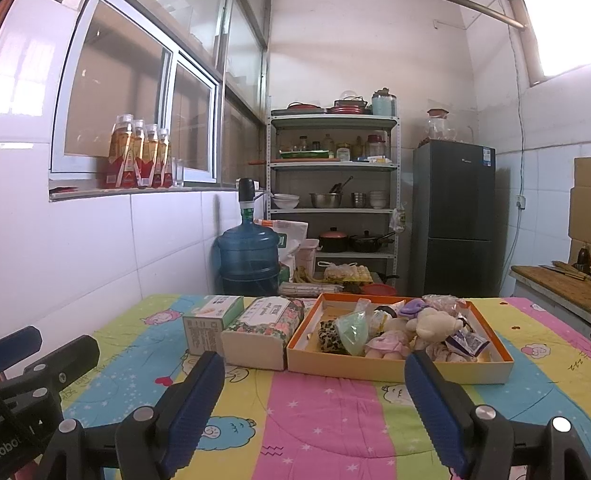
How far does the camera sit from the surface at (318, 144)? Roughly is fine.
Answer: 2.41 metres
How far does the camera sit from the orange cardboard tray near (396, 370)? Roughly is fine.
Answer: 0.31 metres
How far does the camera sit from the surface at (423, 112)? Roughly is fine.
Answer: 2.29 metres
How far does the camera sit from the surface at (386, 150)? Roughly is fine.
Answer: 2.35 metres
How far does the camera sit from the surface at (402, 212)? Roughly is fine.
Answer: 2.07 metres
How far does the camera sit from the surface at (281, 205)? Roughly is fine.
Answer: 2.23 metres
